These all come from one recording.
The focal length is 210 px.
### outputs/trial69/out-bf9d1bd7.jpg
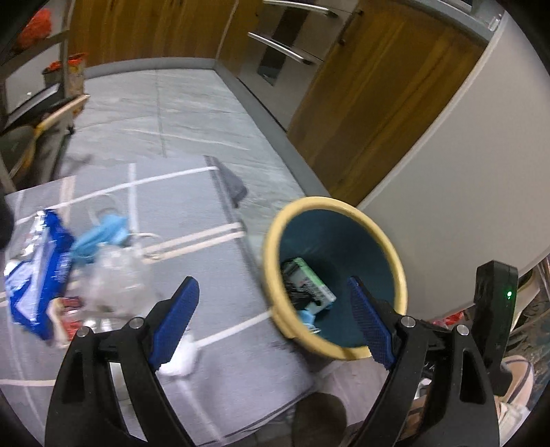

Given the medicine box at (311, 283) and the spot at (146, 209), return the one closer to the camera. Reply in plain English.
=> Should be the spot at (146, 209).
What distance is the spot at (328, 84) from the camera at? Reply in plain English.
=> Around 52.6 cm.
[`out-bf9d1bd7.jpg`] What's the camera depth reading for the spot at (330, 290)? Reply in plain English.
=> 46.2 cm or so.
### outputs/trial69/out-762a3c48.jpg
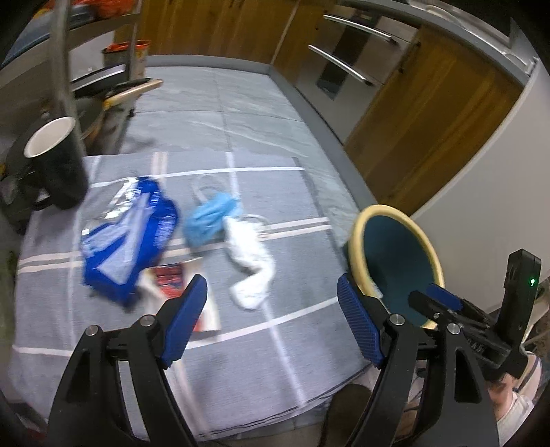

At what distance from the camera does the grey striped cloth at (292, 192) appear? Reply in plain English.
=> The depth is 35.6 cm.
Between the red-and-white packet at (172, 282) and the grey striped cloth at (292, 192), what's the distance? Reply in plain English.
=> The distance is about 23.9 cm.
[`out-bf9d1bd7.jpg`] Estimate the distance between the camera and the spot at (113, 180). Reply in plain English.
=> Its depth is about 25.6 cm.
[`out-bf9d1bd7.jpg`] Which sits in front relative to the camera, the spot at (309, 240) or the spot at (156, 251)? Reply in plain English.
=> The spot at (156, 251).
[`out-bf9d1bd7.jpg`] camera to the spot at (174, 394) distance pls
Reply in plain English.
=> Close to 14.9 cm.
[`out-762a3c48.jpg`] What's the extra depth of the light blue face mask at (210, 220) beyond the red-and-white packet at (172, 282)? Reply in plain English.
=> The light blue face mask at (210, 220) sits 3.2 cm further back.
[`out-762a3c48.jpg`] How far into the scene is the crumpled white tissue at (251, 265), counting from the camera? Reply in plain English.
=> 24.8 cm or so.
